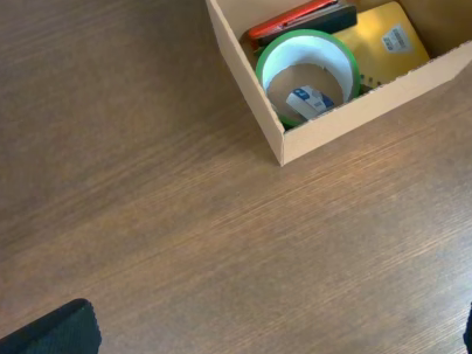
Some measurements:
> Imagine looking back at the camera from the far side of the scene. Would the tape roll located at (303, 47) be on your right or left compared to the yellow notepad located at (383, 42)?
Right
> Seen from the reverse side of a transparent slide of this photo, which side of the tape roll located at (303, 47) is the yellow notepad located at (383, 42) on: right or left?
Left
